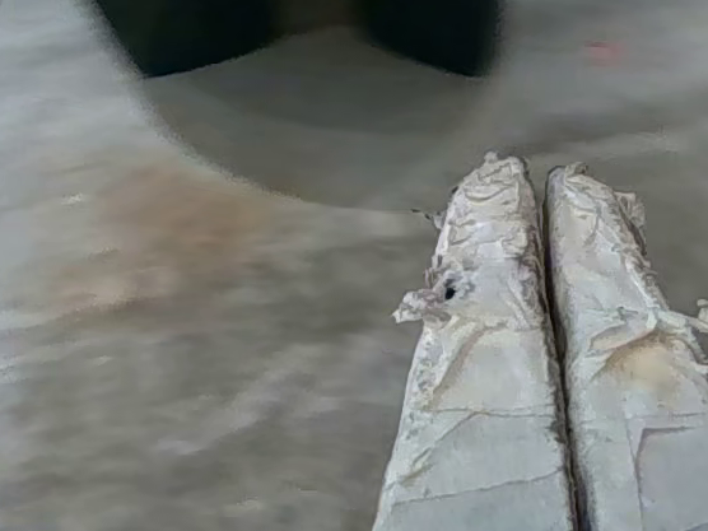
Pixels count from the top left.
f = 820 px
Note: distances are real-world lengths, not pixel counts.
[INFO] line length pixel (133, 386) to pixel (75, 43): 70 centimeters
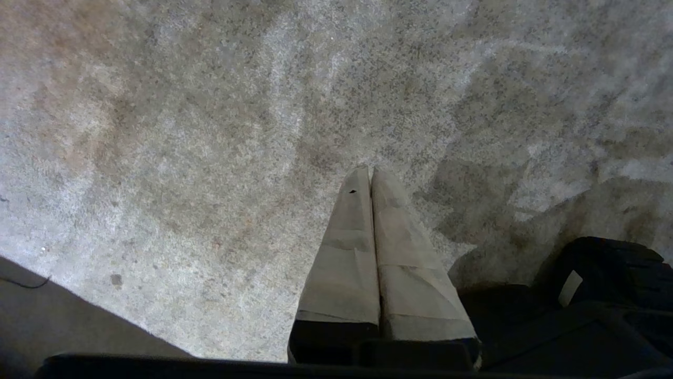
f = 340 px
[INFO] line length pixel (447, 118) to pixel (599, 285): 26 centimeters
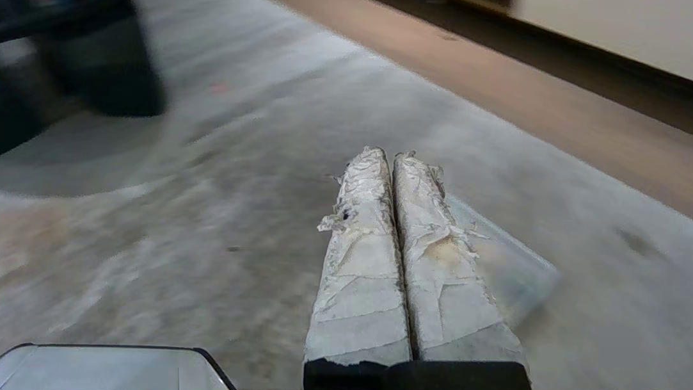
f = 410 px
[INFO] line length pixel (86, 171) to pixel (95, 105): 25 centimeters
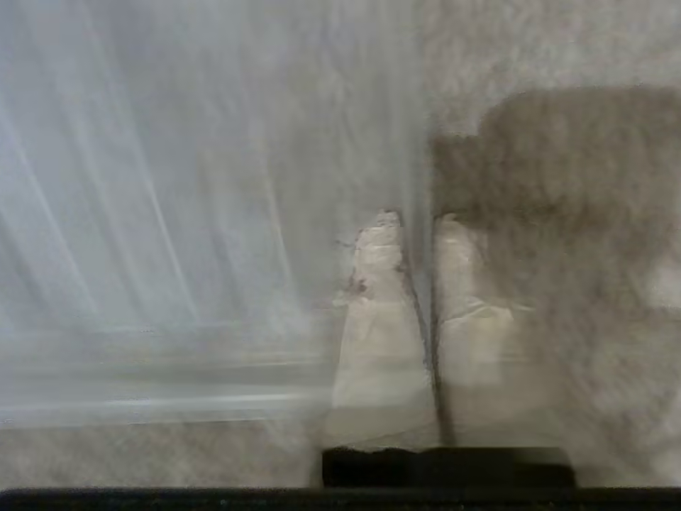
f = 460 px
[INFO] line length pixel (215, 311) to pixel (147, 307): 2 centimeters
